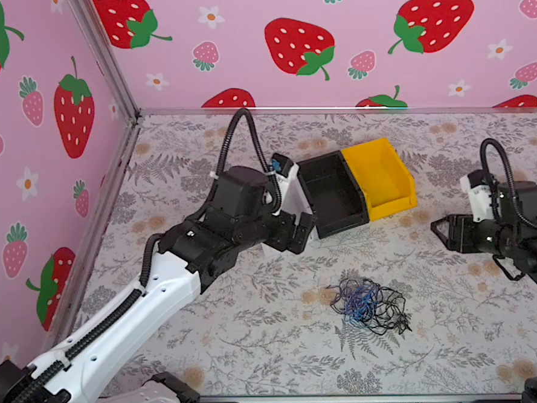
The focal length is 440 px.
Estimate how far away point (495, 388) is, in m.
0.794
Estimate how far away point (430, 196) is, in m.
1.058
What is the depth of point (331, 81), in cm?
120.4
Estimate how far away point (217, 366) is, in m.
0.818
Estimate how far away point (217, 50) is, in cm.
112.8
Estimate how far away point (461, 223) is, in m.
0.761
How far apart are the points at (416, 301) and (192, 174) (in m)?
0.609
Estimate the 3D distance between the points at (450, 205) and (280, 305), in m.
0.458
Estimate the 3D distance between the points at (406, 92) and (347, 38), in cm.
24.6
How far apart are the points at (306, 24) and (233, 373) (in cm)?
77.0
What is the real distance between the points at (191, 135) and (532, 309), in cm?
90.1
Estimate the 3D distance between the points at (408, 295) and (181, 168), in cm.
62.2
